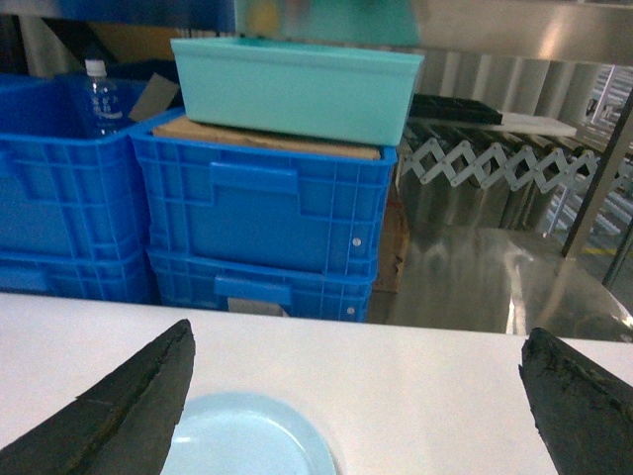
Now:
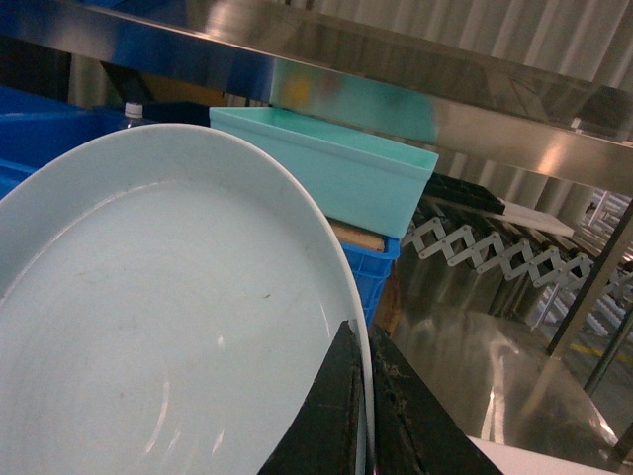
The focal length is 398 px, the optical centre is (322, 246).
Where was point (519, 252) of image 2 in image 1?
[522, 160]
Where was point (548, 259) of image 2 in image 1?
[553, 162]
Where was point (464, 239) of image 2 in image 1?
[464, 157]
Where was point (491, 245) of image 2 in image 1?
[492, 158]
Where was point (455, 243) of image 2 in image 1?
[456, 162]
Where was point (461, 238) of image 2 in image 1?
[461, 156]
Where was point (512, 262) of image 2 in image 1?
[517, 172]
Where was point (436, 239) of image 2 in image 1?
[436, 161]
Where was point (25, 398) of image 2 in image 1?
out of view
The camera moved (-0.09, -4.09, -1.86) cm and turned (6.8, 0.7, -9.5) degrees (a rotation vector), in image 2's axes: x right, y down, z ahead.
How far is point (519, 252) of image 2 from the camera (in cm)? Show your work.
In image 1: (522, 160)
Lens distortion: small
With the camera's turn undone = (522, 160) rotated by (-6.8, -0.7, 9.5) degrees = (521, 241)
Shift in y = 241 − 252 = -11 px
Pixels from centre = 241 − 246 = -5 px
Depth = (focal length × move down − pixels from centre × move ahead) ÷ shift = (398 × (-4.09) − (-5) × (-1.86)) ÷ (-11) = (-1627.82 − 9.3) ÷ (-11) = -1637.12 ÷ (-11) = 148.8 cm
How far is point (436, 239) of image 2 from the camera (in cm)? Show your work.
In image 1: (436, 161)
Lens distortion: small
With the camera's turn undone = (436, 161) rotated by (-6.8, -0.7, 9.5) degrees = (437, 228)
Shift in y = 228 − 239 = -11 px
Pixels from centre = 228 − 246 = -18 px
Depth = (focal length × move down − pixels from centre × move ahead) ÷ shift = (398 × (-4.09) − (-18) × (-1.86)) ÷ (-11) = (-1627.82 − 33.48) ÷ (-11) = -1661.3 ÷ (-11) = 151.0 cm
